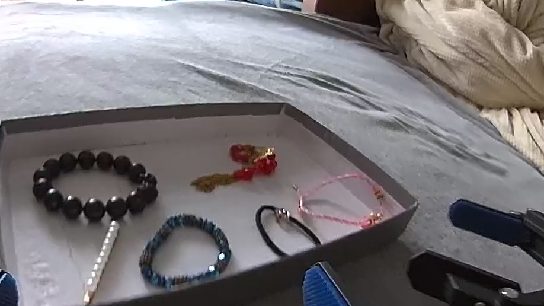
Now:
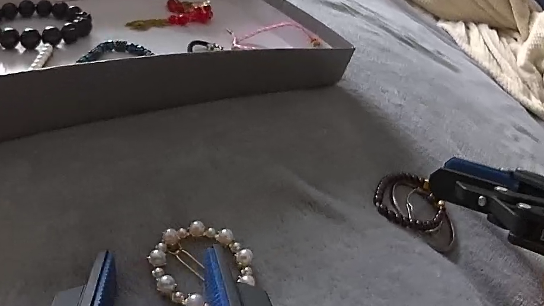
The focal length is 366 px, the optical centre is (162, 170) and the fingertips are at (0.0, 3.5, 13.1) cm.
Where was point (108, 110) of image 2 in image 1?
out of view
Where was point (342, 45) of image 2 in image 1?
[407, 205]
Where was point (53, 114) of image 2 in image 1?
out of view
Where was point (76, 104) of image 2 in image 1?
out of view
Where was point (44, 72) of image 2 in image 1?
[120, 303]
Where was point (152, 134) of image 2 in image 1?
out of view
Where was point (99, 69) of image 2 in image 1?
[174, 296]
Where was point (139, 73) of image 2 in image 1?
[217, 291]
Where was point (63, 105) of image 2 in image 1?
out of view
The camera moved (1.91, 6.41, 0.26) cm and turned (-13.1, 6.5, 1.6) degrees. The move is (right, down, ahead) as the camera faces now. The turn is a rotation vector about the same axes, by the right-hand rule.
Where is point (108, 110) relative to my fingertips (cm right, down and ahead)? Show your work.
Same point in image 1: out of view, so can't triangulate
Estimated depth ≈ 18.4 cm
Right of the camera = (x − centre x) × depth / focal length = (108 − 162) × 18.4 / 366 = -2.7 cm
Down from the camera = (y − centre y) × depth / focal length = (110 − 170) × 18.4 / 366 = -3.0 cm
Offset = (right, down, depth) − fingertips = (-2.7, -3.0, 18.4) − (0.0, 3.5, 13.1) = (-2.7, -6.5, 5.3) cm
Is that point where the fingertips would close? no
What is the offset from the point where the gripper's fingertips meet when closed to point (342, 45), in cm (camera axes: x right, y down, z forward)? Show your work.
Same point in image 1: (407, 205)
Lens distortion: too large to triangulate
Estimated depth ≈ 26.9 cm
Right of the camera ≈ 15.2 cm
Down from the camera ≈ -10.5 cm
Offset = (right, down, depth) − fingertips = (15.2, -10.5, 26.9) − (0.0, 3.5, 13.1) = (15.2, -14.0, 13.8) cm
Is that point where the fingertips would close? no
